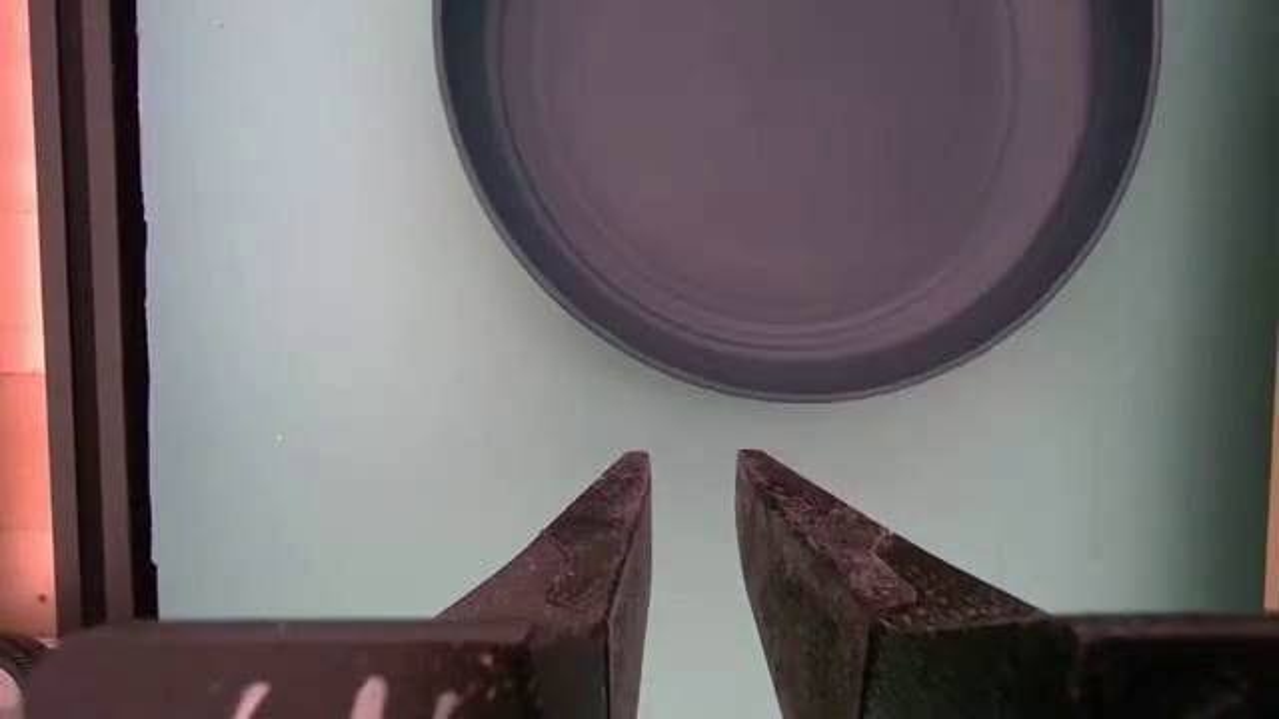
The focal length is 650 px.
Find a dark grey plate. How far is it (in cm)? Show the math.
Location: (796, 180)
Endpoints: (484, 199), (1116, 199)
Size in pixels = 1116 - 484 = 632 px
True size ≈ 18.2 cm
Depth = focal length * true size / size in pixels = 650 * 18.2 / 632 = 18.7 cm
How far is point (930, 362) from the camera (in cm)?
18.7
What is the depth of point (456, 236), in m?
0.186
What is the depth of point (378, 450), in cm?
18.9
